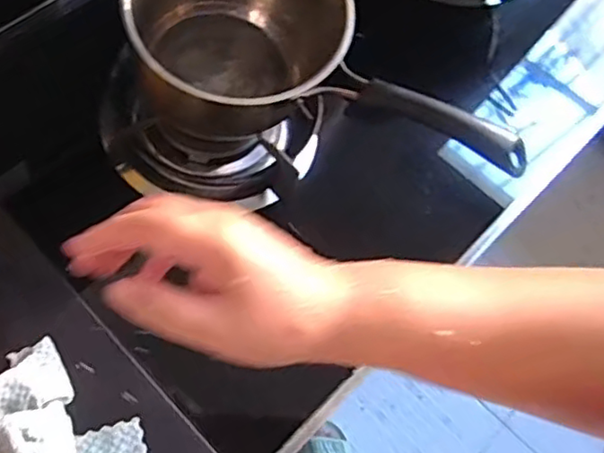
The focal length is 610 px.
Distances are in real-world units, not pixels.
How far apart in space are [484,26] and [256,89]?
486mm

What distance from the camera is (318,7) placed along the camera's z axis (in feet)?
1.88

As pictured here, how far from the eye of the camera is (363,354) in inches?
12.25

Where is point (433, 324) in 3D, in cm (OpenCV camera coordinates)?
(5.5, 4.4, 30.6)

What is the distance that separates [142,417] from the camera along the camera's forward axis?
0.50 meters

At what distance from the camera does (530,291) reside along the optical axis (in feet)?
1.09

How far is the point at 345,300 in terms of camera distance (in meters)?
0.30

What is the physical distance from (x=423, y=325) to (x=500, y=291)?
46mm

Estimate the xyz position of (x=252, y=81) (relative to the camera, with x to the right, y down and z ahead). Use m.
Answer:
(-0.055, -0.148, 0.629)

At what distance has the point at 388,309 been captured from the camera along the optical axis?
0.990 ft

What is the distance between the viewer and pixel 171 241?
275 mm

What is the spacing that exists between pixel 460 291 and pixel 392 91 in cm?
25.2

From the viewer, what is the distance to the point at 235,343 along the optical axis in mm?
278

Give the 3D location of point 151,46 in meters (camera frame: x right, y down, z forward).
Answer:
(-0.150, -0.178, 0.585)

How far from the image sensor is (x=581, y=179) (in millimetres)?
1816
